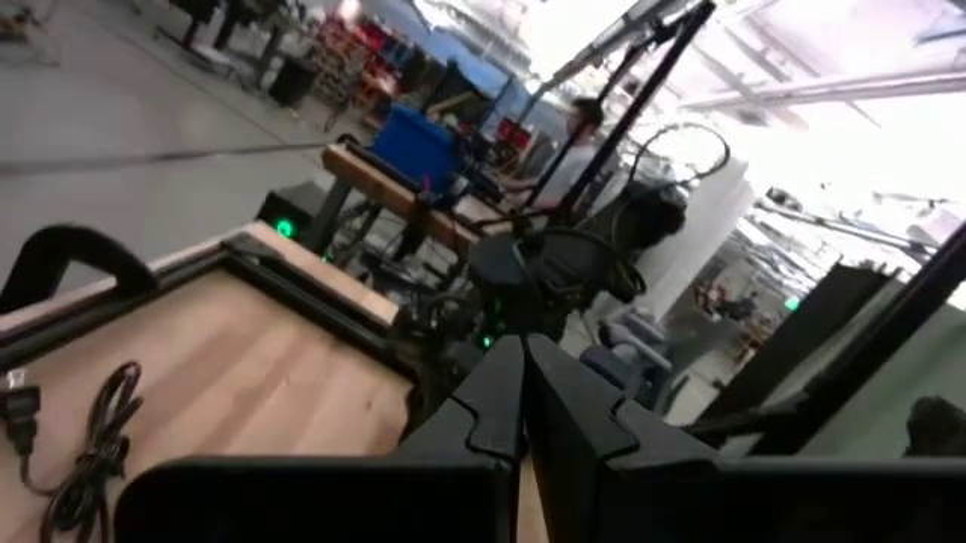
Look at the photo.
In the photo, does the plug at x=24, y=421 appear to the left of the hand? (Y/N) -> Y.
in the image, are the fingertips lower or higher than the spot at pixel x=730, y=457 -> Higher.
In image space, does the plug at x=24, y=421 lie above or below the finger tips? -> Below.
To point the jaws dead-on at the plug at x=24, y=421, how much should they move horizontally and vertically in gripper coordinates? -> Left: 0.28 m and down: 0.12 m.
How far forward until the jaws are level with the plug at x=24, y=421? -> 0.14 m.
